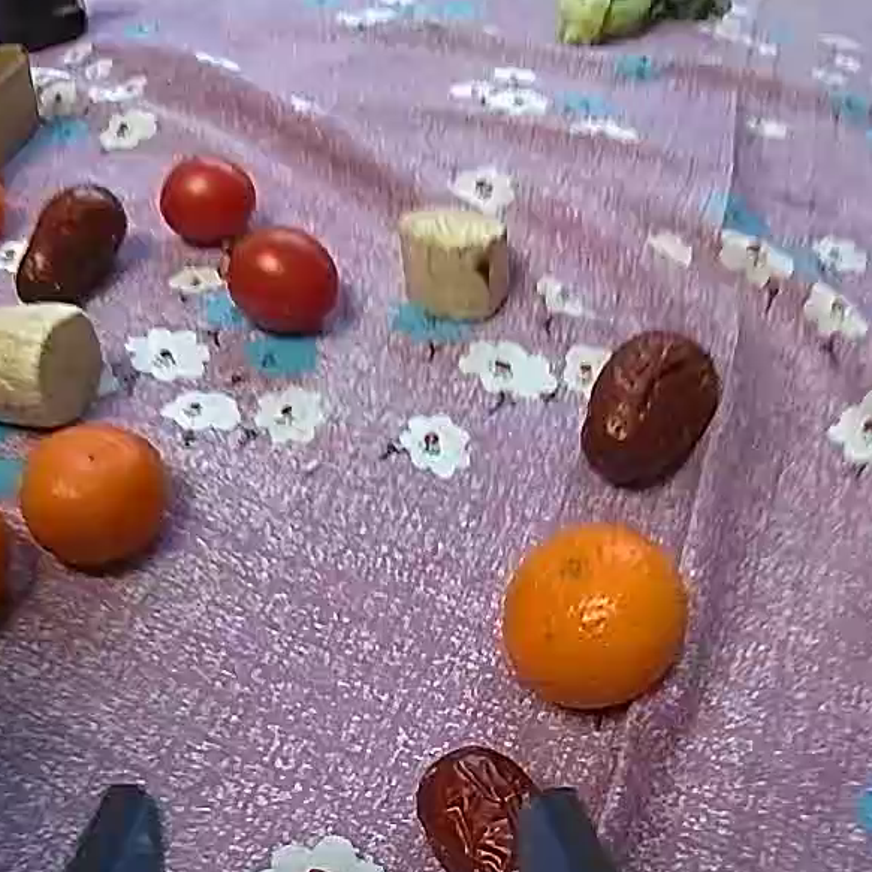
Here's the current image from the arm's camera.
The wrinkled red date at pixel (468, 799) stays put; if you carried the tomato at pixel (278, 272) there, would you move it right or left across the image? right
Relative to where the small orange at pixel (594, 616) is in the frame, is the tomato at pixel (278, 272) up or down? up
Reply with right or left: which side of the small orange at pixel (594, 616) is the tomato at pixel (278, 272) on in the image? left
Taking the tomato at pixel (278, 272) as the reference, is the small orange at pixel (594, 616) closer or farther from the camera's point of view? closer
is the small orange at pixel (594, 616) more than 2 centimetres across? Yes.
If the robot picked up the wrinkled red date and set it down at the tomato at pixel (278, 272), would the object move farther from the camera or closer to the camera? farther
